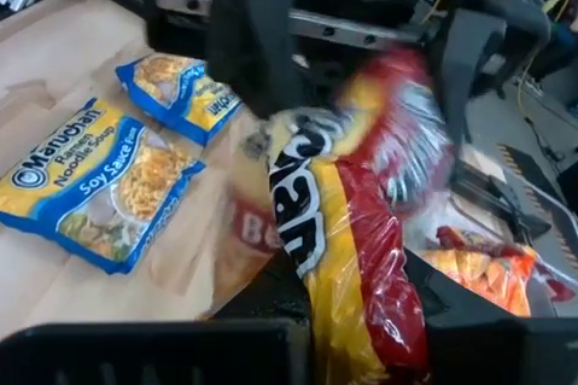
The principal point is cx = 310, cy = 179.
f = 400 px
Query: Using the camera axes x right, y down, z forward, what are the x, y, z coordinates of the wrapper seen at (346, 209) in centimetres?
Result: [0.7, 0.6, 7.9]
Query: Using the camera axes x right, y down, z forward, what are the x, y, z coordinates of the blue-and-yellow packet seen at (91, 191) in centimetres?
Result: [-16.0, 1.0, 28.8]
